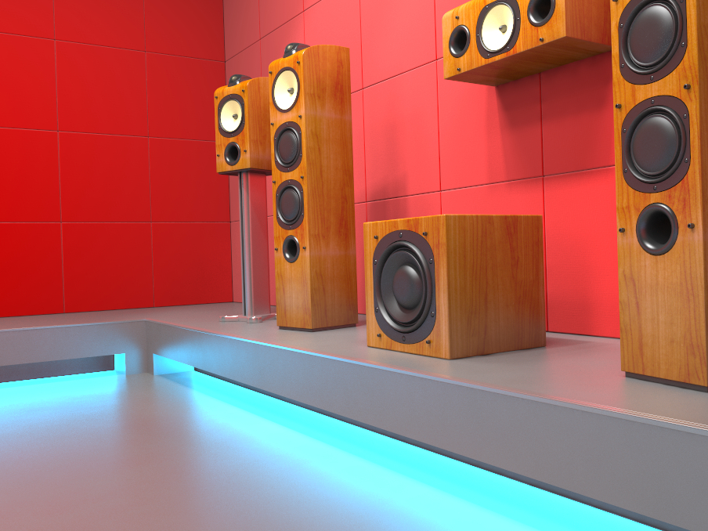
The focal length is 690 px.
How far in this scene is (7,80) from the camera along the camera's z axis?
363 centimetres

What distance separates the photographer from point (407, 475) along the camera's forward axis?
64.0 inches

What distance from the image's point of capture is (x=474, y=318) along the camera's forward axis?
1763 mm

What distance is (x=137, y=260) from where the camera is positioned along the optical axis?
4.00m

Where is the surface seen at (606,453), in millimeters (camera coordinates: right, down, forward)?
(409, 304, 1136)

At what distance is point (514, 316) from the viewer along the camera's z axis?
184 cm

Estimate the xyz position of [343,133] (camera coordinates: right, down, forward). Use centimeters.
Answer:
(-4, -49, 256)

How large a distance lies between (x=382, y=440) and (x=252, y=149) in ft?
4.73

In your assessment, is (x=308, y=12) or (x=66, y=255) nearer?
(x=308, y=12)

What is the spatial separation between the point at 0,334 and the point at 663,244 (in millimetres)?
2616

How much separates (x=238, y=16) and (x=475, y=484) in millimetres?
3383

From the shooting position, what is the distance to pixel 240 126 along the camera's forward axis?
289 cm

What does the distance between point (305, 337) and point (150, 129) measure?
228 cm

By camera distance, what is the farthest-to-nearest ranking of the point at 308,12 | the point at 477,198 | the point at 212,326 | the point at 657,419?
the point at 308,12 > the point at 212,326 > the point at 477,198 > the point at 657,419

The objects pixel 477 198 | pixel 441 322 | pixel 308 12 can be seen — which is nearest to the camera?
pixel 441 322

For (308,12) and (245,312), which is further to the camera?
(308,12)

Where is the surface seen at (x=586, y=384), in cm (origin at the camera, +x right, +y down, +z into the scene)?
(45, 23, 136)

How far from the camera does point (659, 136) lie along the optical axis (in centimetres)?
131

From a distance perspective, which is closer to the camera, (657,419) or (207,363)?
(657,419)

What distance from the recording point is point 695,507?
1.01 m

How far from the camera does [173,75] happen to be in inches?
162

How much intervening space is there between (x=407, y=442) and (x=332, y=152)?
3.64ft

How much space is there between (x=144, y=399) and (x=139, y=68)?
2229 millimetres
